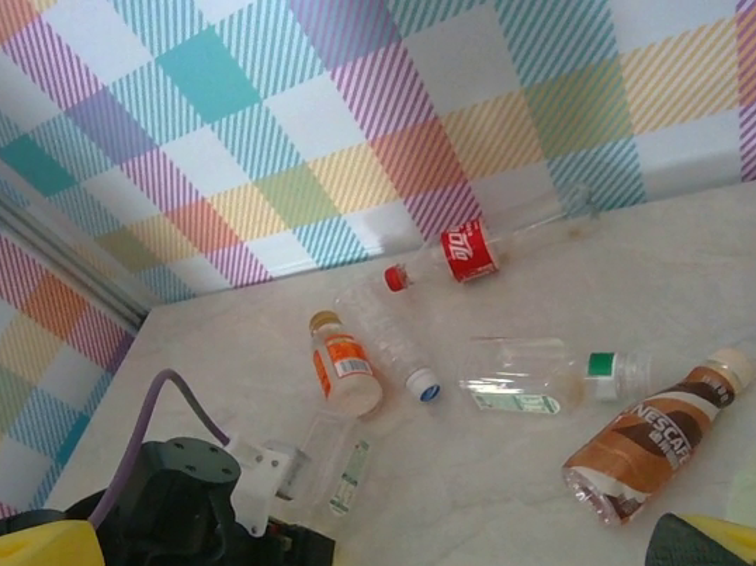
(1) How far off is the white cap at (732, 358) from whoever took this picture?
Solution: approx. 41.9 cm
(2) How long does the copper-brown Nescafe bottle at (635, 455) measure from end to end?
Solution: approx. 16.8 cm
